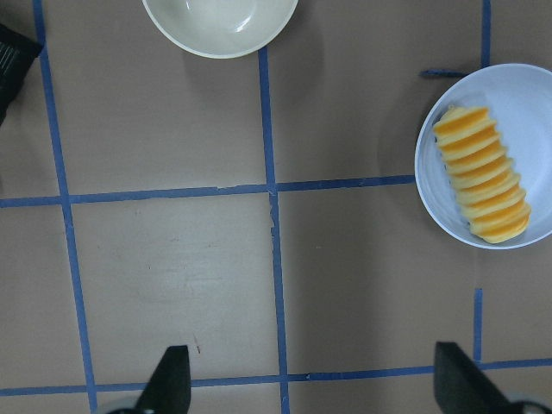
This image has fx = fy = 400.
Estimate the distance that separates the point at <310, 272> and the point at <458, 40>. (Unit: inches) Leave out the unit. 12.1
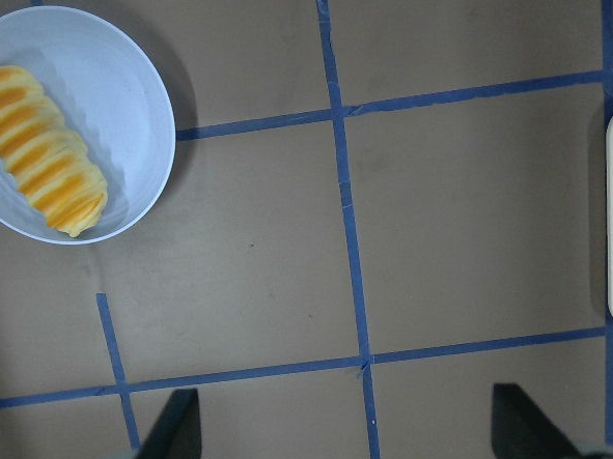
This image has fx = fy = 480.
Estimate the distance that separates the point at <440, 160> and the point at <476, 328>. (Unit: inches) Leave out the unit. 6.7
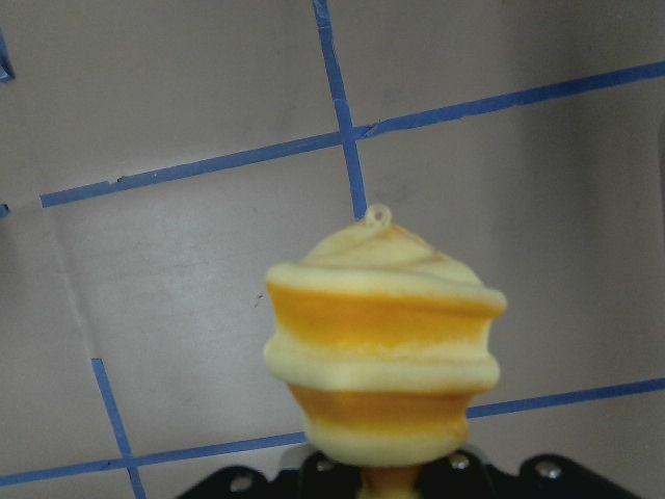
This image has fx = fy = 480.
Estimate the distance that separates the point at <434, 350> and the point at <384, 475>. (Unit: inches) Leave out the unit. 1.2
